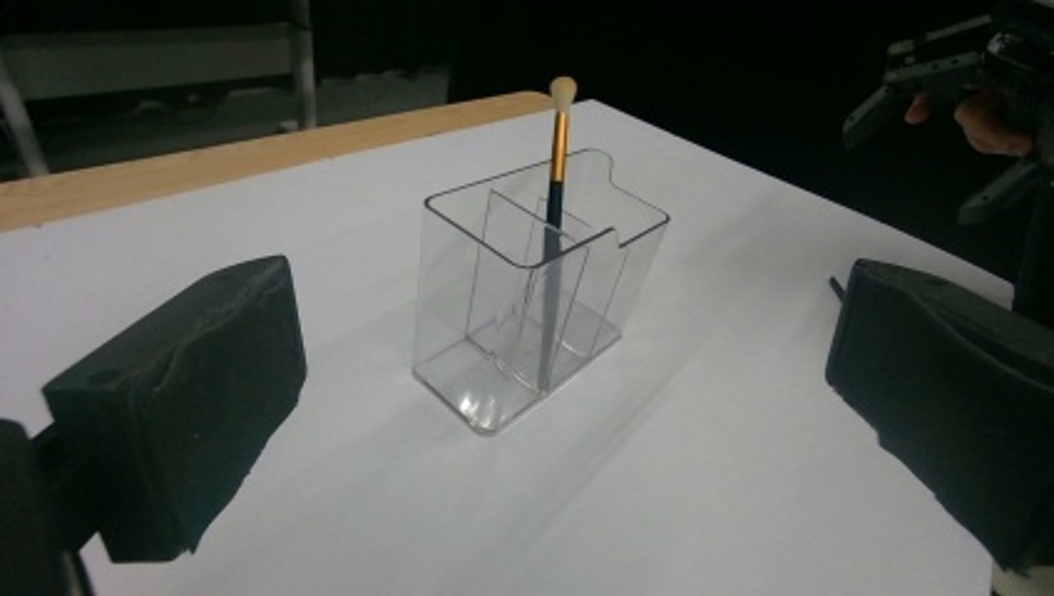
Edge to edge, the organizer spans fifteen centimetres.
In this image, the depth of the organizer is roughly twenty-one centimetres.
